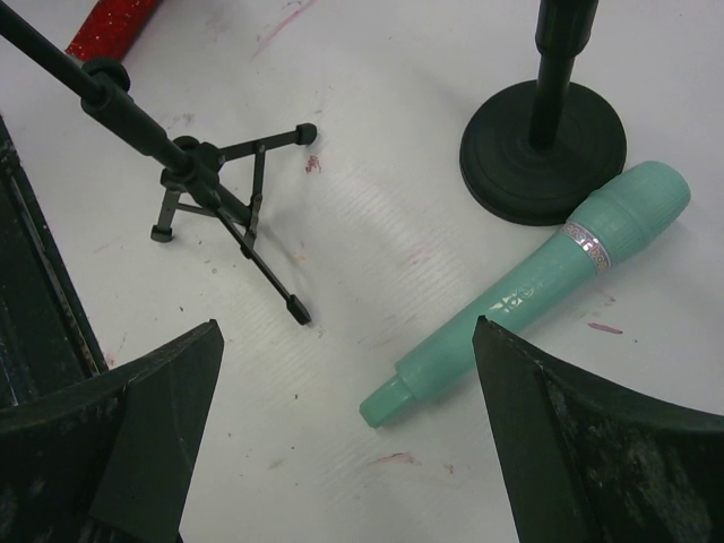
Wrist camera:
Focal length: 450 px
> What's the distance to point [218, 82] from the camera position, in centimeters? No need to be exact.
Roughly 41 centimeters.
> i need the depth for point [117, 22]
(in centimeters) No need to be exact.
It's 44 centimeters away.
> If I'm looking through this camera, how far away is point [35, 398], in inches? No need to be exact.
14 inches or so.
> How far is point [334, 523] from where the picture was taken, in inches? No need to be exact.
Close to 11 inches.
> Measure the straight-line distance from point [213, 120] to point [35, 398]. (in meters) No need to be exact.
About 0.28 meters.
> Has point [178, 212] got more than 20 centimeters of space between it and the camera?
yep
